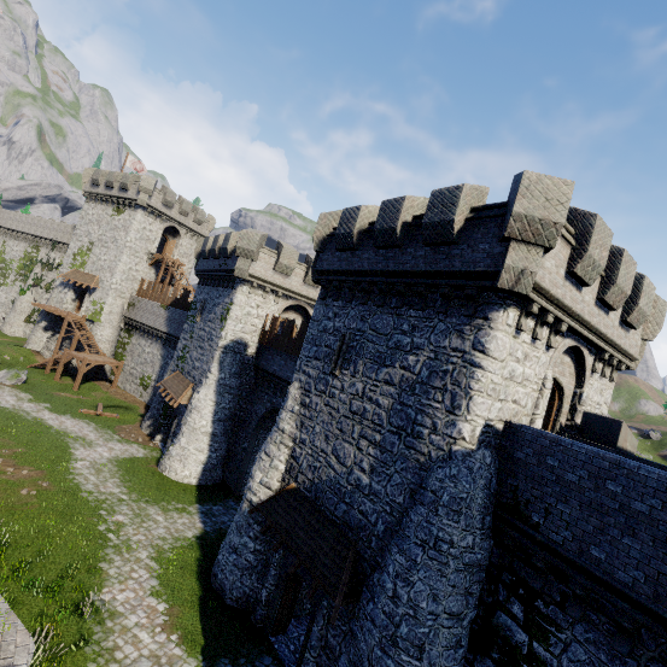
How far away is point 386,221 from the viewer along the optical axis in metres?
14.2

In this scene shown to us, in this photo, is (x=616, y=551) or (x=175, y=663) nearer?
(x=616, y=551)

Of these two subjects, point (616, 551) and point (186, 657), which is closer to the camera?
point (616, 551)

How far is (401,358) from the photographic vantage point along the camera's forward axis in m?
13.1

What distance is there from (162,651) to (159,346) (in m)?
31.8

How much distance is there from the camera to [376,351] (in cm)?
1419

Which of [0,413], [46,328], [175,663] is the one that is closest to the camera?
[175,663]

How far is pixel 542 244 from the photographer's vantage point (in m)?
9.99

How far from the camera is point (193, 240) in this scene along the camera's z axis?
52.3 meters

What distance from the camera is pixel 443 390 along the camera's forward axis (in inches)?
451

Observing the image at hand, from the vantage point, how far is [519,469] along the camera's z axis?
10.5 m

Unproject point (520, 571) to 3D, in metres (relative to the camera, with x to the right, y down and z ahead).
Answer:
(5.05, 6.39, 10.17)

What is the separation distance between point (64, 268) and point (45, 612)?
45.2 m

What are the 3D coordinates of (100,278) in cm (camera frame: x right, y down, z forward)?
(-2631, -632, 4521)

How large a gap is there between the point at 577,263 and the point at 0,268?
73167mm

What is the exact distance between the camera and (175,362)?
33.4 meters

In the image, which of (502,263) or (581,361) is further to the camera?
(581,361)

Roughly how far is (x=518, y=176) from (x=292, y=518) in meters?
13.7

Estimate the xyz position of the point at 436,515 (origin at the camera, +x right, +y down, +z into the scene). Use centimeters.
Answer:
(278, 490, 1028)

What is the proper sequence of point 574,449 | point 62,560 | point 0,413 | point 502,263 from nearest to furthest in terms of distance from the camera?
point 574,449
point 502,263
point 62,560
point 0,413

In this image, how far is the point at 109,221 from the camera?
46283 mm

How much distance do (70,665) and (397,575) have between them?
991 centimetres

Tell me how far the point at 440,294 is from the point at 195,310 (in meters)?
25.5
